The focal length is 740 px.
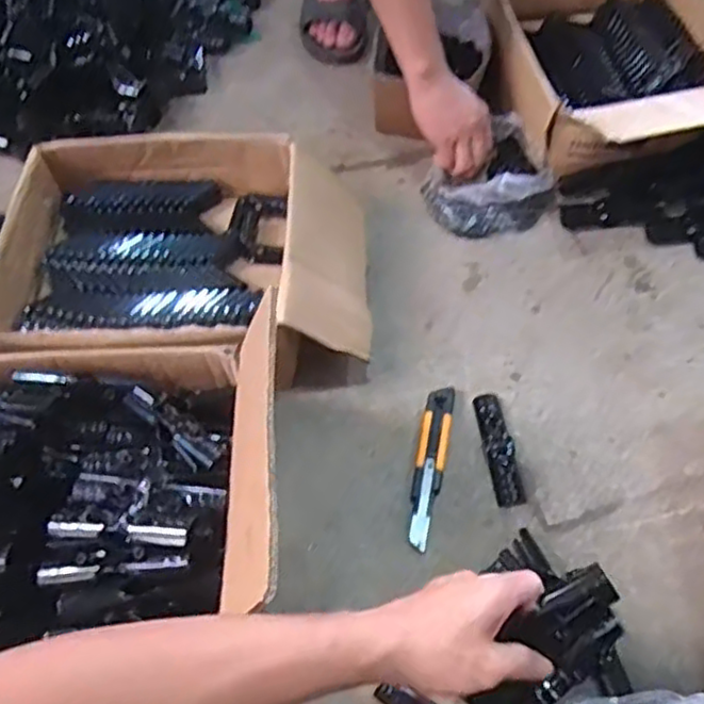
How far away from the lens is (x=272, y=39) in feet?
3.929

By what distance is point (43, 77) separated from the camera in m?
1.074

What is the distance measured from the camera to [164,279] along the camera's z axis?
34.59 inches

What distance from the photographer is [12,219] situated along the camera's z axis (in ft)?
2.816

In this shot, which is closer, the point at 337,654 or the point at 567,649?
the point at 337,654

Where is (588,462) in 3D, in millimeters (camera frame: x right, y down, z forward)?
(261, 122, 801)

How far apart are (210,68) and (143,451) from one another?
71.5 cm

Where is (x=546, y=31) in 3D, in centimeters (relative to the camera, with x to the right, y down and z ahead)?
(29.3, -48.1, 109.2)

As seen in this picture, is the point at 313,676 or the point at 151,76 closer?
the point at 313,676

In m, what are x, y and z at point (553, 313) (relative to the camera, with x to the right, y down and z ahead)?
(0.251, -0.048, 0.909)

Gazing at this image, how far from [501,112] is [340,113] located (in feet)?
0.797

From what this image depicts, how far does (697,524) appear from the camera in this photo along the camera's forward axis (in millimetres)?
748

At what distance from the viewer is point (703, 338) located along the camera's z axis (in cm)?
87.2

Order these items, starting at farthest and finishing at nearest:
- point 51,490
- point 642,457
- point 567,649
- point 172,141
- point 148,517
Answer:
1. point 172,141
2. point 642,457
3. point 51,490
4. point 148,517
5. point 567,649

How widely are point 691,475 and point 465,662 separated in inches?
17.51

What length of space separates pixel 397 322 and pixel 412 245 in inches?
5.06

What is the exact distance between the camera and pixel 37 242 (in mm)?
902

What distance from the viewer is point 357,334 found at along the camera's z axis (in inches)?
32.77

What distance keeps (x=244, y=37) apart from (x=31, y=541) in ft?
2.908

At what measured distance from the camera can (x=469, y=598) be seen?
0.475m

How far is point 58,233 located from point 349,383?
414mm

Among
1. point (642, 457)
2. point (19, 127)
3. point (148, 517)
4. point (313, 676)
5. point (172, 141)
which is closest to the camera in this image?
point (313, 676)

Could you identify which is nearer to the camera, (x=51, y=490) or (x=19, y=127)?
(x=51, y=490)
